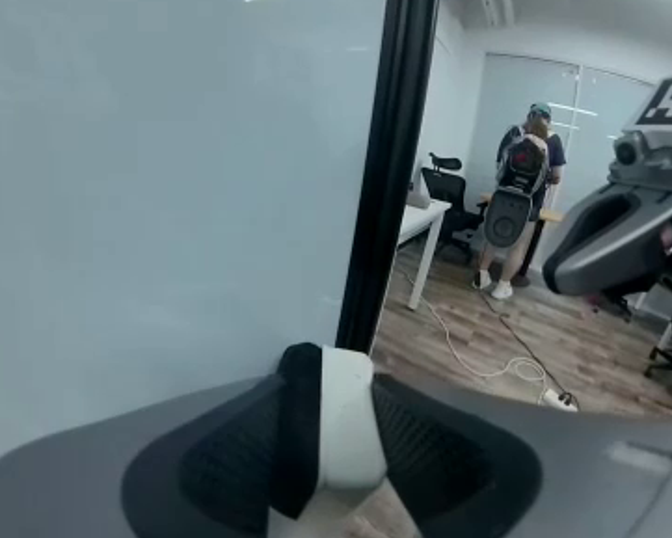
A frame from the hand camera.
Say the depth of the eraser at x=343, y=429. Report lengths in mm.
Roughly 94 millimeters.
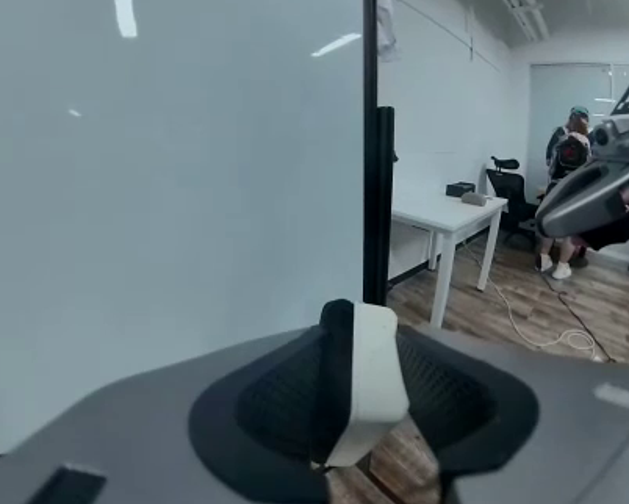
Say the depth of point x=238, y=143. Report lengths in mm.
Roughly 180 millimeters.
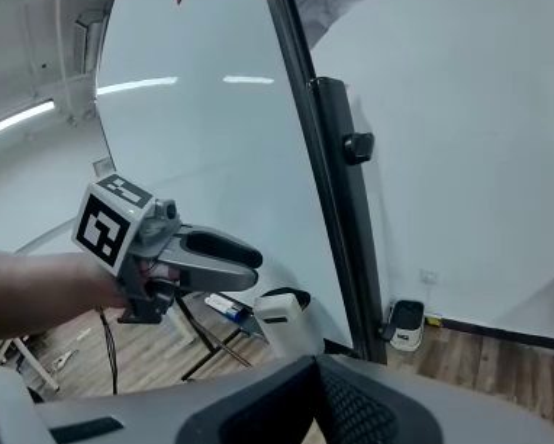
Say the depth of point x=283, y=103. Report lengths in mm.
Roughly 195 millimeters.
